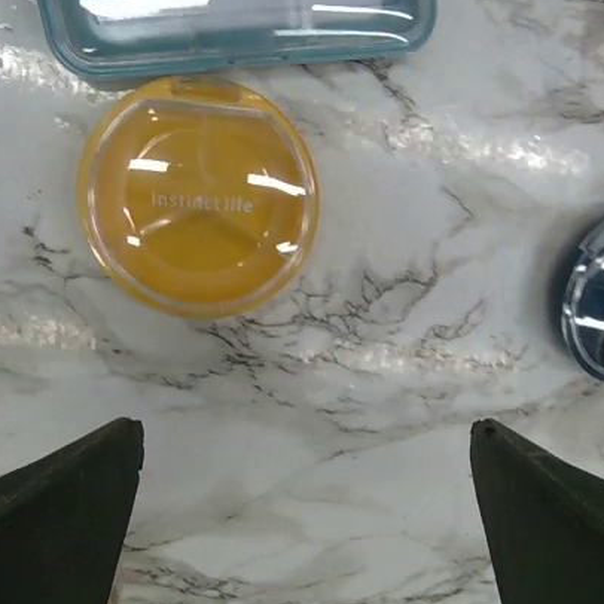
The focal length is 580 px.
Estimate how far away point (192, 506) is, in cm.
23.9
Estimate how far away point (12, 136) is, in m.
0.18
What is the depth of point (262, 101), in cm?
18.0
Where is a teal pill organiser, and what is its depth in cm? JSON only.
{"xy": [109, 36], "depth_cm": 17.0}
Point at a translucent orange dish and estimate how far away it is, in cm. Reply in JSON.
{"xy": [198, 200], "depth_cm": 18.8}
